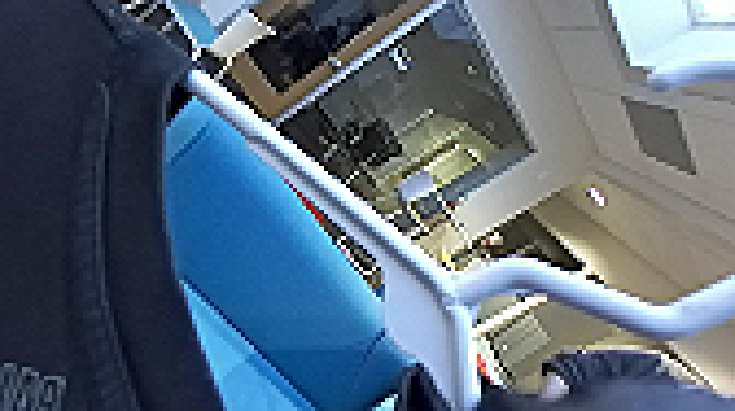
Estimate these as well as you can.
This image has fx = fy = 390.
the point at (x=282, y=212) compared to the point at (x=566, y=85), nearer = point at (x=282, y=212)
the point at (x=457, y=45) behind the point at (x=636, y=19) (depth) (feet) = 3.2
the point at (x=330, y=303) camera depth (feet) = 3.4
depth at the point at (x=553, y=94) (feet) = 12.1
